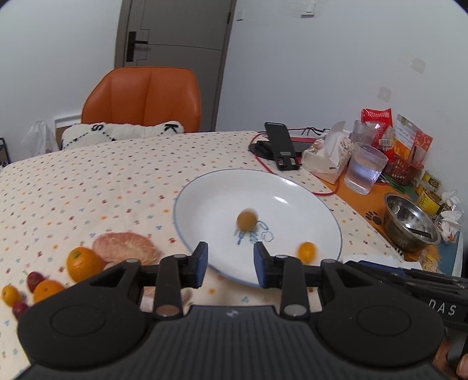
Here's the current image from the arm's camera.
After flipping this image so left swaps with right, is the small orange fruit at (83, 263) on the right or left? Right.
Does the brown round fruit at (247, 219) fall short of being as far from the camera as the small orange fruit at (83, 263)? No.
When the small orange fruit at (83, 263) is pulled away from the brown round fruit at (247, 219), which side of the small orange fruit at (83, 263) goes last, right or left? Right.
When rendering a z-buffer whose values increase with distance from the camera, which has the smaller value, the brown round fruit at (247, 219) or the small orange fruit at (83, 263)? The small orange fruit.
